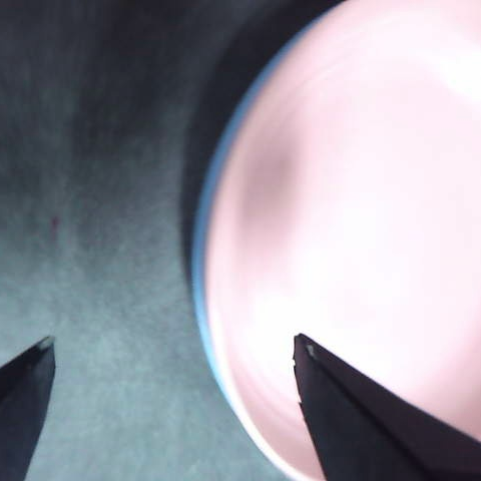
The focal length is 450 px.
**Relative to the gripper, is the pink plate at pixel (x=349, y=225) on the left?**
no

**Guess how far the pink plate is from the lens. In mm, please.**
I'd estimate 196 millimeters.

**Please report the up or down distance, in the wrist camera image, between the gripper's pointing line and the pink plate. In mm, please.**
8 millimeters up in the tool frame.

